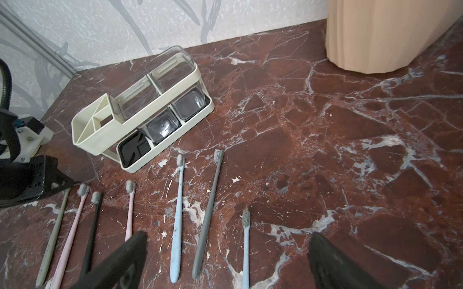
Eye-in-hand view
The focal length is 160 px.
> how far ahead along the gripper direction is the pink brush at pixel (82, 191)
(Unit: centimetres) Answer in a sentence.
Along the gripper's pointing direction, the pink brush at pixel (82, 191) lies ahead of the fingertips by 20.0cm.
> how far ahead along the gripper direction is the toothbrush at pixel (219, 153)
(Unit: centimetres) Answer in a sentence.
Along the gripper's pointing direction, the toothbrush at pixel (219, 153) lies ahead of the fingertips by 19.9cm.
> What is the lateral distance, with direction, from the gripper tips to the pink brush at pixel (82, 191)? (Unit: centimetres) Answer in a sentence.
Lining my fingers up with the pink brush at pixel (82, 191) takes a sideways move of 30.2cm to the left.
